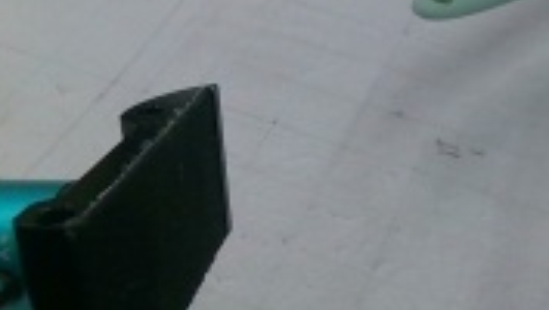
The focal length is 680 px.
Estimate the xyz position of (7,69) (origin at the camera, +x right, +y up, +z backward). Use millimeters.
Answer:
(-86, 29, -245)

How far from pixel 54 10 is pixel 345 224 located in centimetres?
14.0

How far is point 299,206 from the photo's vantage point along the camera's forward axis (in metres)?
0.204

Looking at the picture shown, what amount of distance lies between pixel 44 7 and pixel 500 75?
0.555 feet

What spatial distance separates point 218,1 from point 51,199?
0.199 m

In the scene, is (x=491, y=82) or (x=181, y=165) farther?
(x=491, y=82)

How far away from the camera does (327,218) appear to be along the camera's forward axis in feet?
0.659

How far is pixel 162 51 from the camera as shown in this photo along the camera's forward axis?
0.248 m

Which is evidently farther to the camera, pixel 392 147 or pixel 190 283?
pixel 392 147

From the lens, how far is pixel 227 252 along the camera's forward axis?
196 millimetres

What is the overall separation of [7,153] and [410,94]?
0.126 m

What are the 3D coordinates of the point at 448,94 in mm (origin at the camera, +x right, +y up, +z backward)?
(61, 21, -229)

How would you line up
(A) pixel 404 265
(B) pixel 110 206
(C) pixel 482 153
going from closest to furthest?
1. (B) pixel 110 206
2. (A) pixel 404 265
3. (C) pixel 482 153

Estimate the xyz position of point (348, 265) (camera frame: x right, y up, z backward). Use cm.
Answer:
(2.1, -3.0, -19.1)

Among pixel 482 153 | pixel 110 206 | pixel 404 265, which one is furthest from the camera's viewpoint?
pixel 482 153

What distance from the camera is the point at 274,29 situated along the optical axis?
0.834 ft

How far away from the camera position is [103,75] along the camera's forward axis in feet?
0.793

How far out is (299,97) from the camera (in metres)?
0.232

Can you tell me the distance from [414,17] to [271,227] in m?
0.108

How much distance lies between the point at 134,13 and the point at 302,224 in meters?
0.112

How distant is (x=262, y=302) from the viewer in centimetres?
18.6

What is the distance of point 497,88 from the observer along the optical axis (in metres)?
0.231

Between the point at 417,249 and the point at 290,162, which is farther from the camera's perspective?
the point at 290,162
